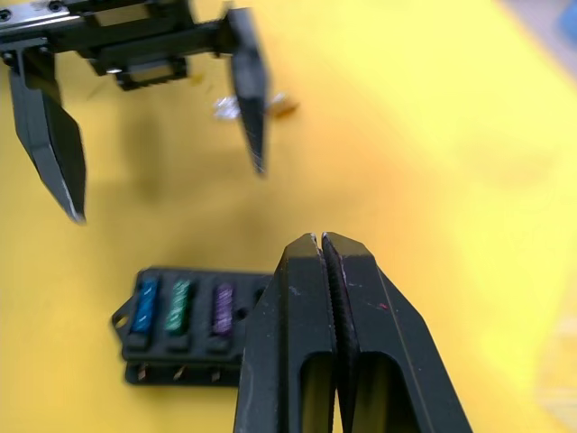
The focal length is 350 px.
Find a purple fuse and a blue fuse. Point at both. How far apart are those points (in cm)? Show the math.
Purple fuse: at (223, 290), depth: about 15.2 cm
Blue fuse: at (149, 286), depth: about 14.8 cm
Offset in the image plane: about 3.1 cm
Depth offset = 15.2 - 14.8 = 0.4 cm
Total distance = sqrt(offset in the image plane^2 + depth offset^2) = sqrt(3.1^2 + 0.4^2) = 3.1 cm
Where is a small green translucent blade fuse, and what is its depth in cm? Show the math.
Location: (175, 324)
Opposite edges: (173, 334), (182, 280)
Size in the image = sqrt((182 - 173)^2 + (334 - 280)^2) = 55 px
True size: about 2.2 cm
Distance = focal length * true size / size in the image = 350 * 2.2 / 55 = 14.0 cm
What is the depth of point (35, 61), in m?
0.147
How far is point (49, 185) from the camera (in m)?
0.133
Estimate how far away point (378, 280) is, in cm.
7.2
